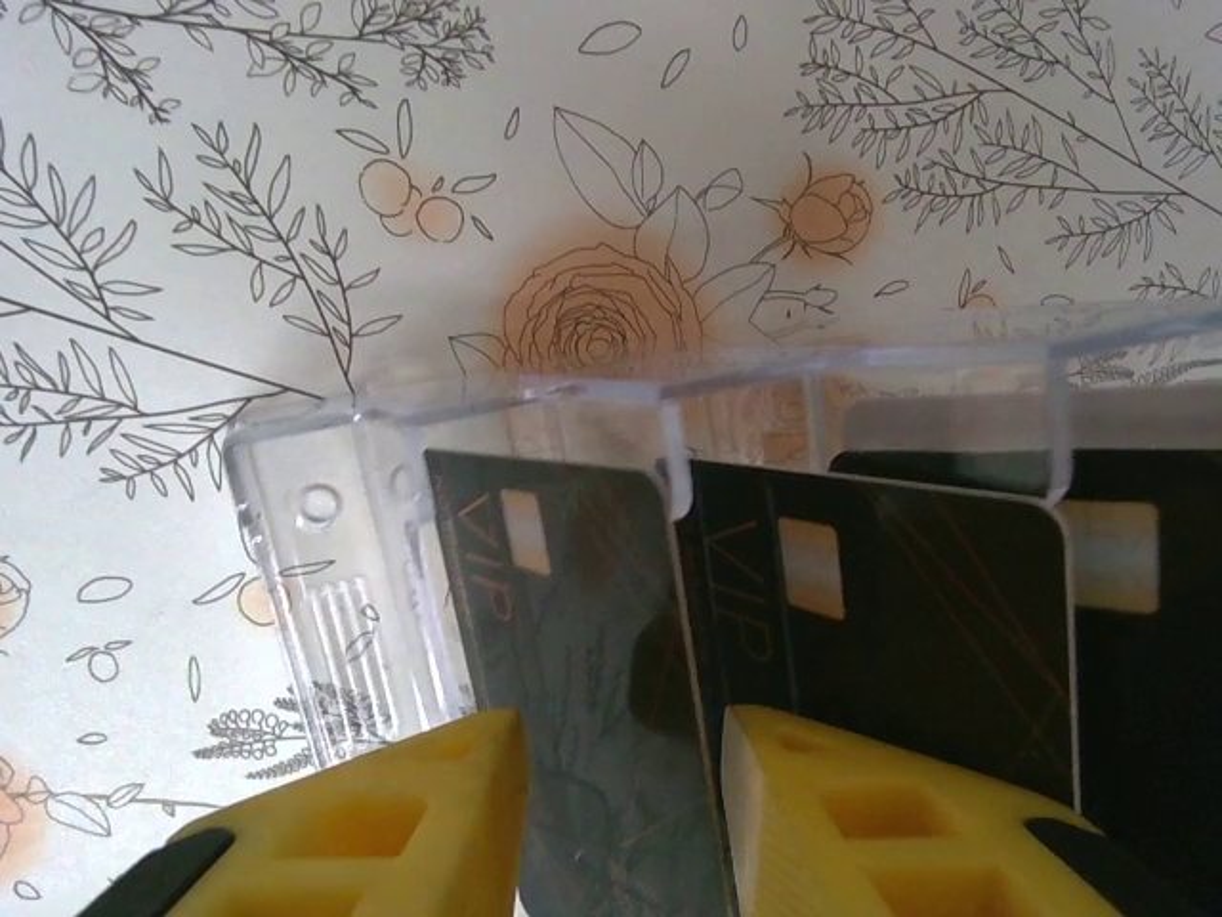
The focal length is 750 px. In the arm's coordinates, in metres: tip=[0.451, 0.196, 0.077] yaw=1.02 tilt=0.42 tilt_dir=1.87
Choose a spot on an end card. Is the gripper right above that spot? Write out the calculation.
End card: pixel (564, 629)
Spot straight below the gripper: (615, 725)
Offset right in the image: about -0.005 m
Offset up in the image: about 0.011 m
Image right, in the arm's axes = (cos(yaw), sin(yaw)) = (cos(1.02), sin(1.02)) = (0.523, 0.852)
Image up, in the arm's axes = (-sin(yaw), cos(yaw)) = (-0.852, 0.523)
Move = offset right * image right + offset up * image up = -0.005 * (0.523, 0.852) + 0.011 * (-0.852, 0.523) = (-0.012, 0.001) m
Target = tip + move = (0.451, 0.196) + (-0.012, 0.001) = (0.439, 0.197) m
Distance to move = sqrt((-0.012)^2 + 0.001^2) = 0.012 m
Lined up (within 0.02 m)? 0.012 < 0.02, so yes
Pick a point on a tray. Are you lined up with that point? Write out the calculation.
Tray: pixel (344, 553)
Spot straight below the gripper: (615, 725)
Offset right in the image: about -0.037 m
Offset up in the image: about 0.014 m
Image right, in the arm's axes = (cos(yaw), sin(yaw)) = (cos(1.02), sin(1.02)) = (0.523, 0.852)
Image up, in the arm's axes = (-sin(yaw), cos(yaw)) = (-0.852, 0.523)
Move = offset right * image right + offset up * image up = -0.037 * (0.523, 0.852) + 0.014 * (-0.852, 0.523) = (-0.031, -0.024) m
Target = tip + move = (0.451, 0.196) + (-0.031, -0.024) = (0.420, 0.172) m
Distance to move = sqrt((-0.031)^2 + (-0.024)^2) = 0.039 m
Lined up (within 0.02 m)? 0.039 >= 0.02, so no
